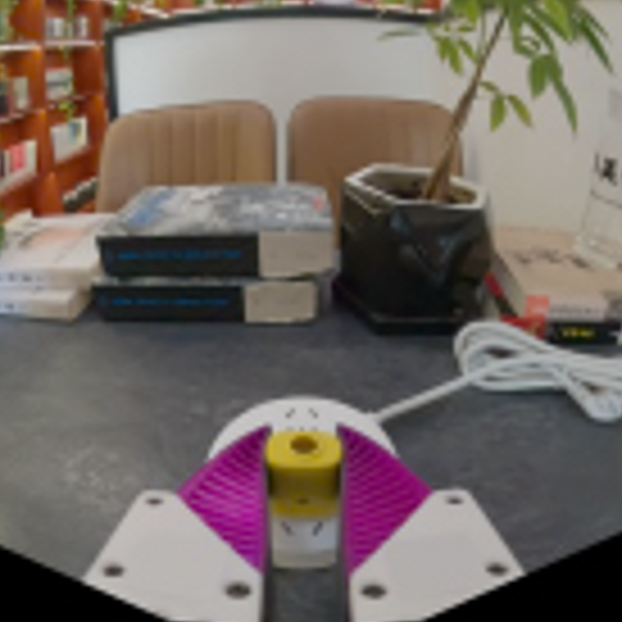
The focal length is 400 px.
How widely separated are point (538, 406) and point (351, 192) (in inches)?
8.79

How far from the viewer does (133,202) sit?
36.4 centimetres

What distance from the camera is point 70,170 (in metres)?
2.528

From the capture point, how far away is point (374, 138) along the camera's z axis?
80.8cm

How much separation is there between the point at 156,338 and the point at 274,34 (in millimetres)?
1203

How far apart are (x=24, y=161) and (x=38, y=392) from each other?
7.887ft

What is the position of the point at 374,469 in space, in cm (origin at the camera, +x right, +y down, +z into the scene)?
(2.1, 5.2, 12.2)

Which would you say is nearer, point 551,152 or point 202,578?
point 202,578

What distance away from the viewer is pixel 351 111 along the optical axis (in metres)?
0.781

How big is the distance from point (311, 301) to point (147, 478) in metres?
0.193

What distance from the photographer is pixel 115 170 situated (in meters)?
0.765

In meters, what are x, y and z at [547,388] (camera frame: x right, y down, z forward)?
(0.186, 0.064, 0.269)

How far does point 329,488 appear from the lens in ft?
0.487

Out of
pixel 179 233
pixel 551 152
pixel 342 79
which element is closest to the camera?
pixel 179 233

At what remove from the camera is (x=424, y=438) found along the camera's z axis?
9.56 inches

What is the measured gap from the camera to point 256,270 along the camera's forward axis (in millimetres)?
320

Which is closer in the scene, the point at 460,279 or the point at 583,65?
the point at 460,279

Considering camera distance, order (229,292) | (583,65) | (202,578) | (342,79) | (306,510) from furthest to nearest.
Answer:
(342,79)
(583,65)
(229,292)
(306,510)
(202,578)

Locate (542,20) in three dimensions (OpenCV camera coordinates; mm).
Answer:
(180, -212, 196)

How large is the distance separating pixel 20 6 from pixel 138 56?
1581mm

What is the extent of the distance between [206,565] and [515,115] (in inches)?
34.00

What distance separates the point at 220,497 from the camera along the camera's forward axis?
10.3cm

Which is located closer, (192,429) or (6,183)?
(192,429)
